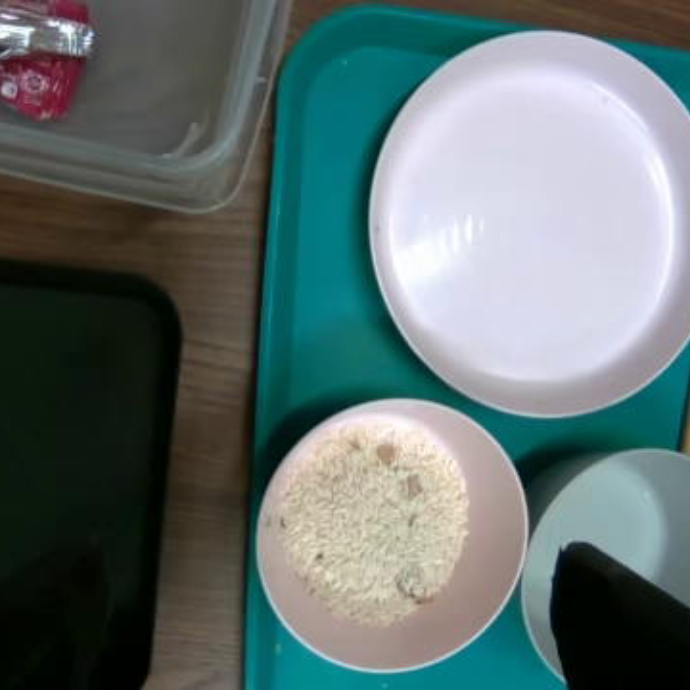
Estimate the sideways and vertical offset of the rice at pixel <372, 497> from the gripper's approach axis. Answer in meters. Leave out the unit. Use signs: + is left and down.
[-0.019, 0.122]
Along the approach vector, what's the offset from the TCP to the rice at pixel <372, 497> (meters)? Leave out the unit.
0.163
